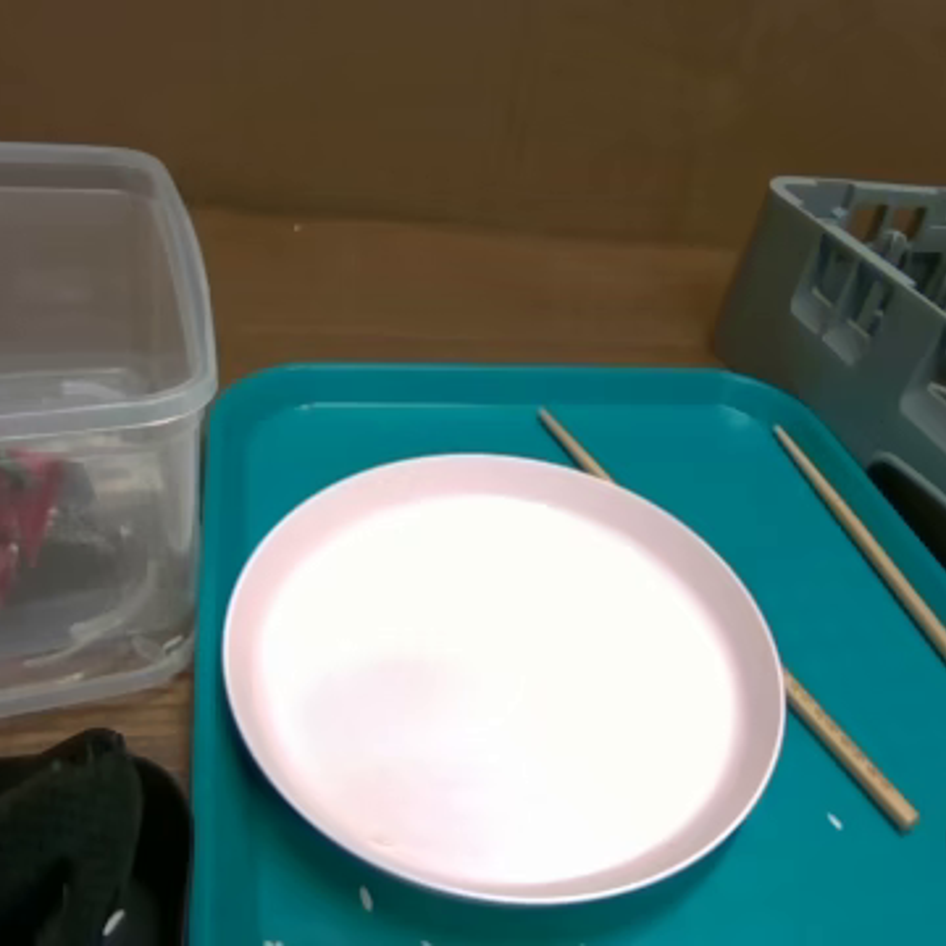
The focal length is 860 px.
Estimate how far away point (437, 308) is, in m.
0.498
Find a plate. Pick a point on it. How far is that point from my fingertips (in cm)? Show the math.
Where the fingertips would meet: pixel (539, 777), depth ≈ 9.5 cm
Plate: pixel (508, 695), depth ≈ 28.6 cm
Ahead = object depth − fingertip depth = 28.6 − 9.5 = 19.1 cm
Right of the fingertips ≈ -1.2 cm
Down from the fingertips ≈ 4.0 cm
Straight-line distance = √(ahead² + right² + down²) = √(19.1² + (-1.2)² + 4.0²) = 19.6 cm
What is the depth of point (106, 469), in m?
0.220
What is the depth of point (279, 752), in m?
0.245
